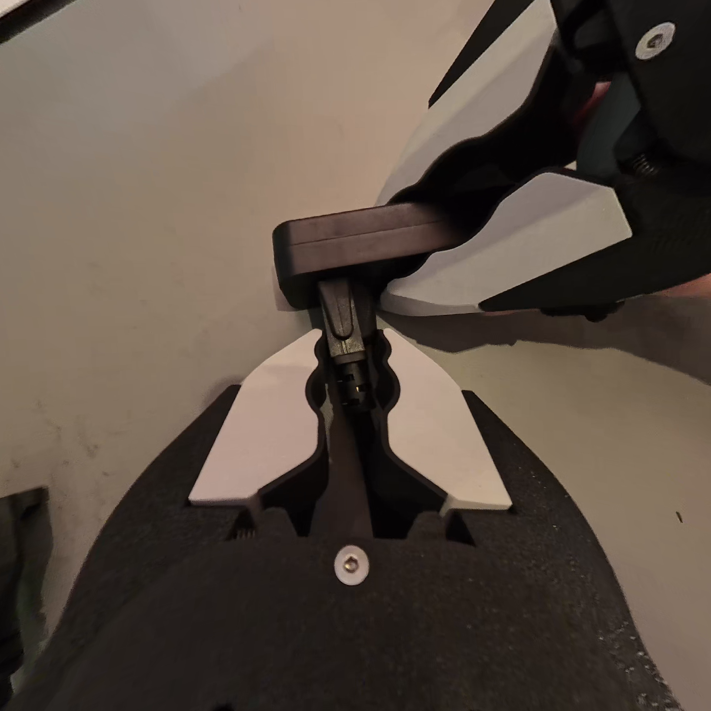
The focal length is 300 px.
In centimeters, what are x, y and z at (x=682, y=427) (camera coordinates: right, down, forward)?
(15.6, 3.4, 14.2)

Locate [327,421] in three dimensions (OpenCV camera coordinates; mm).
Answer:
(-13, 31, 141)

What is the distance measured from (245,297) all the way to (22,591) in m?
0.157

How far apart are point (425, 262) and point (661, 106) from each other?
65mm

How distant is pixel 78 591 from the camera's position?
49 mm

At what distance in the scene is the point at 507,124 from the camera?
0.289 feet

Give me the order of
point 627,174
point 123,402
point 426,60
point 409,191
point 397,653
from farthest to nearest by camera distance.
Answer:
point 426,60 > point 123,402 > point 409,191 > point 627,174 > point 397,653

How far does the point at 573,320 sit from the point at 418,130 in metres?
0.116

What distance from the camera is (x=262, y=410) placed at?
0.278 ft

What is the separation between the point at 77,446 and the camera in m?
0.137

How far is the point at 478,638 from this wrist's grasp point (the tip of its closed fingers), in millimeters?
114

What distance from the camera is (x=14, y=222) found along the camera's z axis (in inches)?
6.05

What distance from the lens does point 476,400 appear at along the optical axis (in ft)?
0.295

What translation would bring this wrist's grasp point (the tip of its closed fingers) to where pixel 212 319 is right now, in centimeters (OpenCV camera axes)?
(-7.0, -1.0, 0.4)

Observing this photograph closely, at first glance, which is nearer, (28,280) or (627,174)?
(627,174)

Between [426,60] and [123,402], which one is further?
[426,60]

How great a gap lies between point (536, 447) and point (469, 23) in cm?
24.7

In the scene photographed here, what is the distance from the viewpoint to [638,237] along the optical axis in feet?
0.232

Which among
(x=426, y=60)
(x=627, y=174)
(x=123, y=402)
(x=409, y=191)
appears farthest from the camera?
(x=426, y=60)

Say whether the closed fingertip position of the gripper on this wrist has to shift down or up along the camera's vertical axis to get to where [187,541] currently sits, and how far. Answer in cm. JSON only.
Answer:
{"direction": "down", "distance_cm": 4.3}

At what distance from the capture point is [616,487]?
138 millimetres

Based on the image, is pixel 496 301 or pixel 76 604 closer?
pixel 76 604

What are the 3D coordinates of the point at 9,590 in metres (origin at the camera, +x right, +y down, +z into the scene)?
(-0.138, 0.094, 0.119)

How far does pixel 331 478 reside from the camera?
0.137 metres

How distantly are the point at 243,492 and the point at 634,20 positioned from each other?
0.133 metres

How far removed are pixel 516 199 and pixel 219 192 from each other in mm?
145

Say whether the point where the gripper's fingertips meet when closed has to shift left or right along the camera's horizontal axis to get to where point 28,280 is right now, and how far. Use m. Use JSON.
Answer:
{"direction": "left", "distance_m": 0.162}
